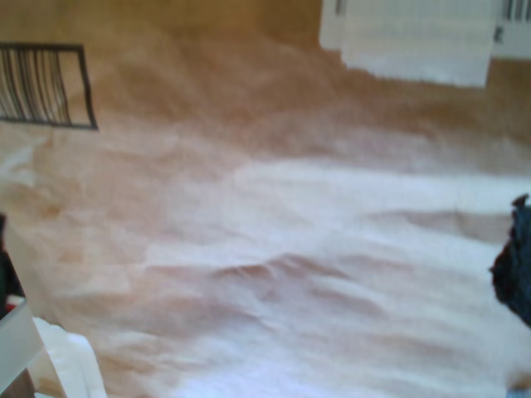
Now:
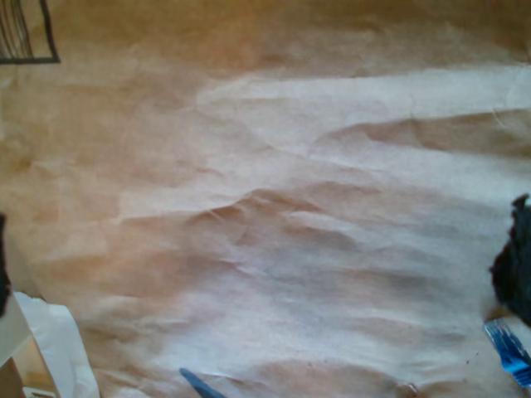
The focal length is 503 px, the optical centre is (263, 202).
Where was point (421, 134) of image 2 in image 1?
[463, 226]
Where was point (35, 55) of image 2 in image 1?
[72, 121]
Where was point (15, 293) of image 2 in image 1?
[33, 318]
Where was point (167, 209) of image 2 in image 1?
[194, 263]
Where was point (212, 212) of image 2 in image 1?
[239, 269]
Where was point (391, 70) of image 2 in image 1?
[439, 169]
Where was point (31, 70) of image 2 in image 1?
[68, 133]
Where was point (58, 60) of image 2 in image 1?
[96, 128]
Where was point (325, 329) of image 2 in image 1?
[345, 383]
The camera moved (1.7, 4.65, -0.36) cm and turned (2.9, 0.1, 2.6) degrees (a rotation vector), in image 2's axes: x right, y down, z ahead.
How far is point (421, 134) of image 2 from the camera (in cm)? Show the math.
In image 1: (463, 226)
Lens distortion: small
With the camera's turn undone = (463, 226) rotated by (-2.9, -0.1, -2.6) degrees = (464, 242)
Parallax in y = 242 - 134 = 108 px
Pixels from centre = 242 - 202 = 40 px
Depth = (focal length × move down - pixels from centre × move ahead) / parallax = (503 × 4.65 - 40 × (-0.36)) / 108 = (2338.95 - (-14.4)) / 108 = 2353.35 / 108 = 21.8 cm
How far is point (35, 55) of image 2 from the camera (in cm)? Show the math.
In image 1: (72, 121)
Lens distortion: small
With the camera's turn undone = (72, 121) rotated by (-2.9, -0.1, -2.6) degrees = (69, 156)
Parallax in y = 156 - 55 = 101 px
Pixels from centre = 156 - 202 = -46 px
Depth = (focal length × move down - pixels from centre × move ahead) / parallax = (503 × 4.65 - (-46) × (-0.36)) / 101 = (2338.95 - 16.56) / 101 = 2322.39 / 101 = 23.0 cm
